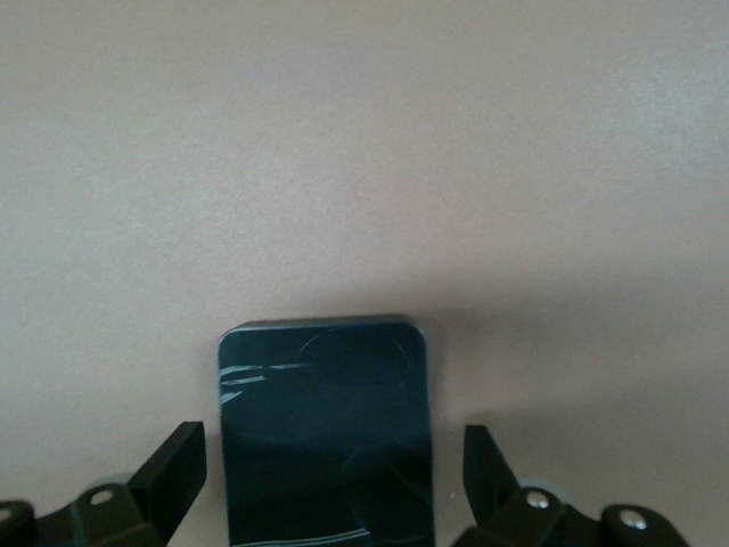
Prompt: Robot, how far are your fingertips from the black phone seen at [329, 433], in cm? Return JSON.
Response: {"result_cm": 1.1}

